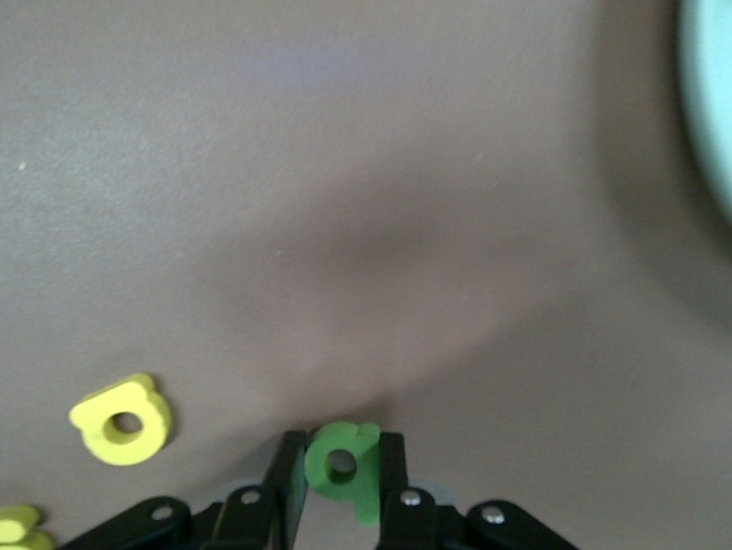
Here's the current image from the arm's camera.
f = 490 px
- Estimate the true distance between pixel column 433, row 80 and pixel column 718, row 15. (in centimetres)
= 8.8
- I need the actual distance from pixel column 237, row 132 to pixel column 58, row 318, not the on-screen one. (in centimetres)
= 7.9
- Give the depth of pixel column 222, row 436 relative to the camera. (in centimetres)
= 15.8
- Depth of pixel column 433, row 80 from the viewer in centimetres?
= 14.9
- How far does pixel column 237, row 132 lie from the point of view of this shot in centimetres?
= 14.6
